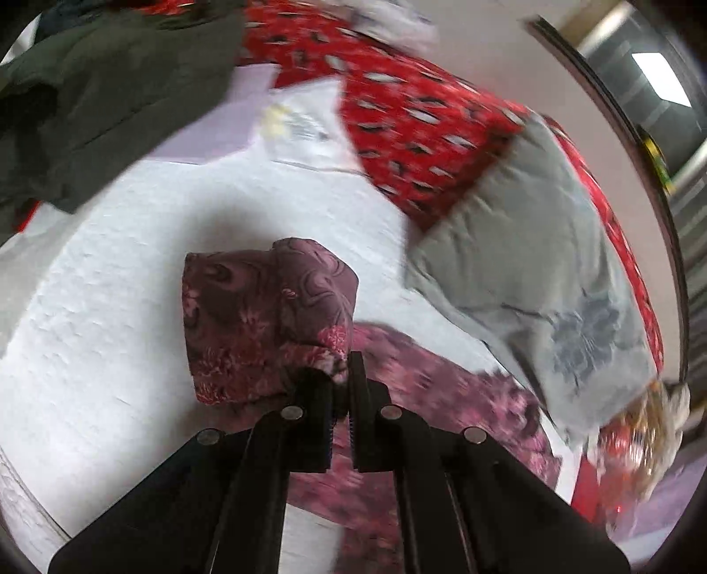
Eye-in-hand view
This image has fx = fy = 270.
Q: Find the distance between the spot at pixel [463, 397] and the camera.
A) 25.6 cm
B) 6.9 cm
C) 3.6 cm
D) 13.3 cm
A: A
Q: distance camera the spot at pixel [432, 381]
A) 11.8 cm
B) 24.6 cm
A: B
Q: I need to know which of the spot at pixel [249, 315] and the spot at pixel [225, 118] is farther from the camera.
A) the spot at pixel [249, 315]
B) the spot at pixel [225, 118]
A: B
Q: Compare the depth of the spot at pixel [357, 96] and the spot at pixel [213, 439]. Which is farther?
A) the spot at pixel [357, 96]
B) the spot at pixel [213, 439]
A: A
